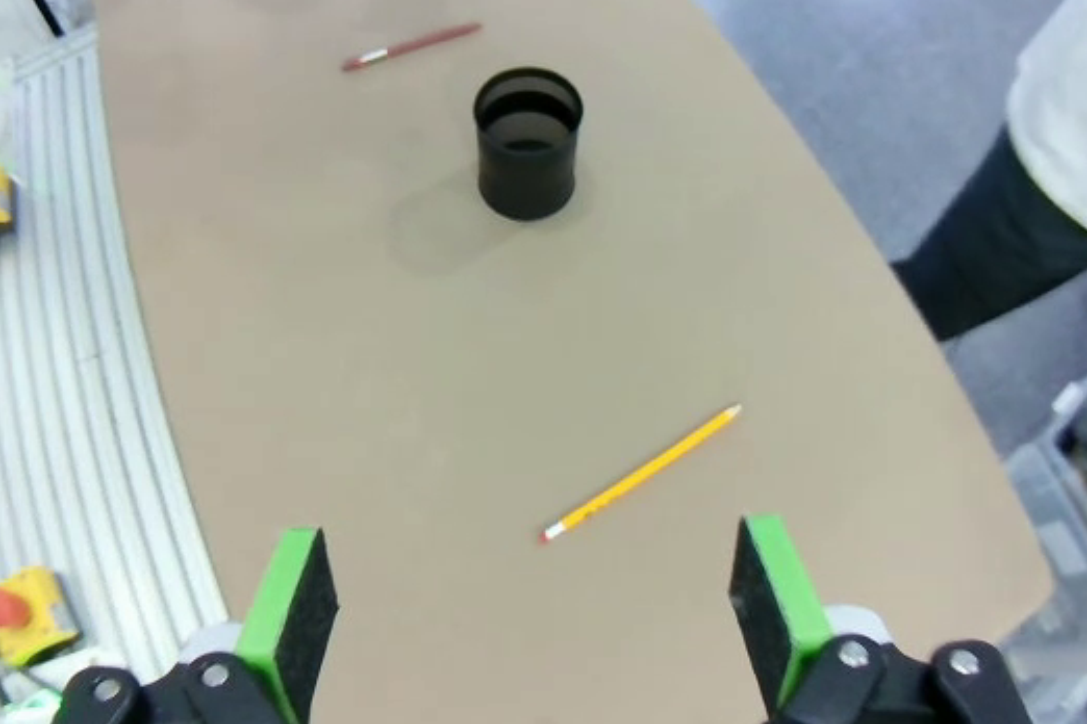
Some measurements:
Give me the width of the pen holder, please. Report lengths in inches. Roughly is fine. Approximately 3 inches
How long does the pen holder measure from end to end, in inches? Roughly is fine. Approximately 5 inches
